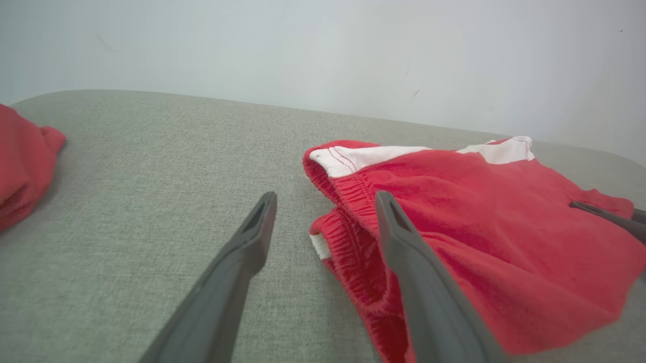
<question>the depth at the point at 419,190? Use a full sentence.</question>
<answer>The point at 419,190 lies at roughly 13.8cm from the camera.</answer>
<question>Is the distance from the camera to the point at 249,336 greater than the distance to the point at 290,204?</question>
<answer>No.</answer>
<question>In terms of depth, which comes first from the camera: the point at 161,113 or the point at 412,104? Use a full sentence.</question>
<answer>Comparing how far the point at 161,113 and the point at 412,104 are from the camera, the nearer is the point at 161,113.</answer>
<question>At what distance from the camera does the point at 212,191 appear? Use a full sentence.</question>
<answer>The distance from the camera to the point at 212,191 is 18.4cm.</answer>
<question>Compute the depth of the point at 318,67 in camera coordinates. Use a full sentence.</question>
<answer>The distance between the lens and the point at 318,67 is 48.1cm.</answer>
